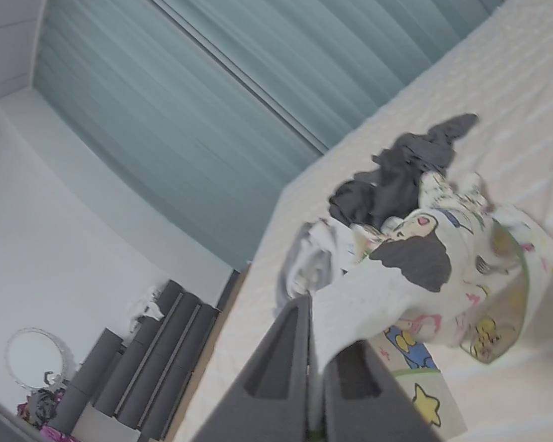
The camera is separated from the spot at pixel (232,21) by 45.2 in.
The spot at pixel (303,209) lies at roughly 41.8 in from the camera.
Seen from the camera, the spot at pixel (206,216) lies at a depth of 89.6 in.
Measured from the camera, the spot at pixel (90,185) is 82.5 in away.
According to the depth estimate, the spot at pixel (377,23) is 38.3 in from the camera.
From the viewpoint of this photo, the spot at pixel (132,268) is 91.6 in away.
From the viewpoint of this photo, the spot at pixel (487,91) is 18.5 in away.
